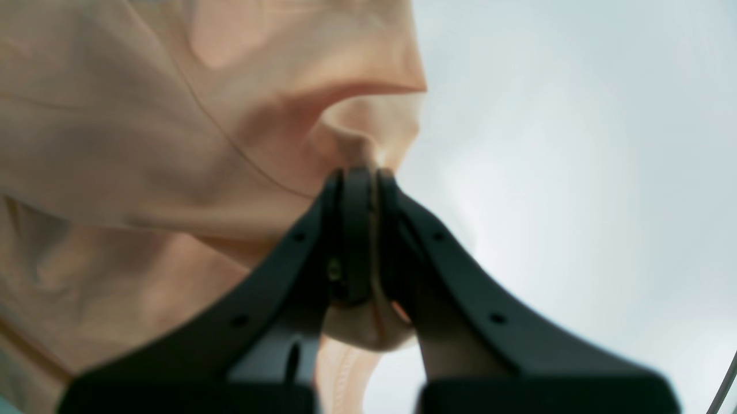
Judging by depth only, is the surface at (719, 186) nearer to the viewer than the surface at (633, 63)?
no

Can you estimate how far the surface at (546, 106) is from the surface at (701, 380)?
Straight line: 36.7 cm.

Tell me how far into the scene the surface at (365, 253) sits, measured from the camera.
About 9.4 cm.

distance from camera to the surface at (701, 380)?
That's 33.4 cm.

